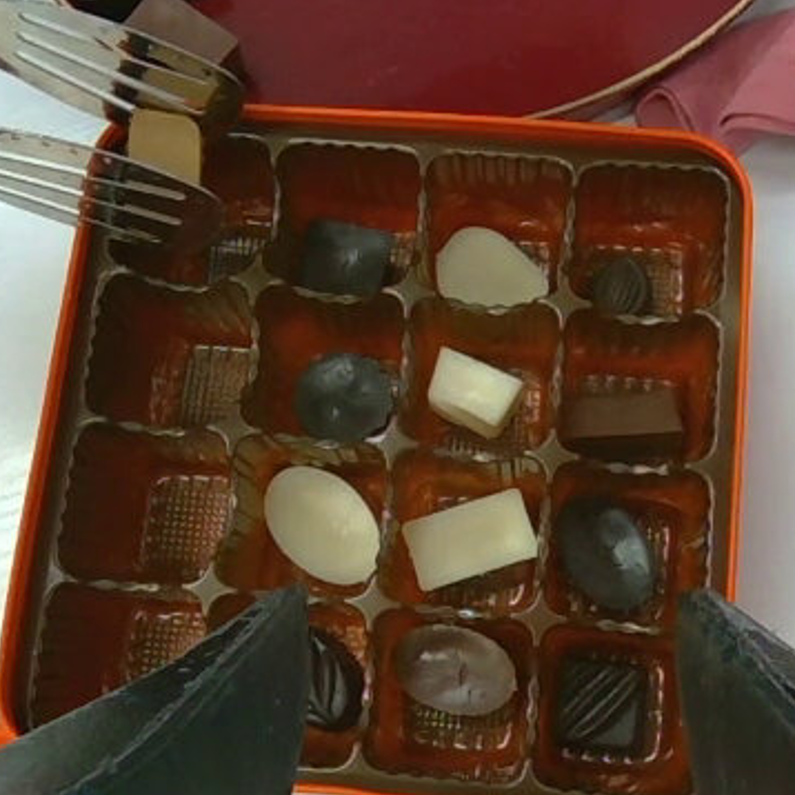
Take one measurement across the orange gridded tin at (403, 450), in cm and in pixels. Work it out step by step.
Physical span ≈ 18.3 cm
Endpoints: (44, 406), (738, 492)
Span in pixels = √((738 - 44)² + (492 - 406)²) = 699 px
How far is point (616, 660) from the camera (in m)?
0.276
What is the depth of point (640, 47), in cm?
31.3
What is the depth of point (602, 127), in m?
0.260
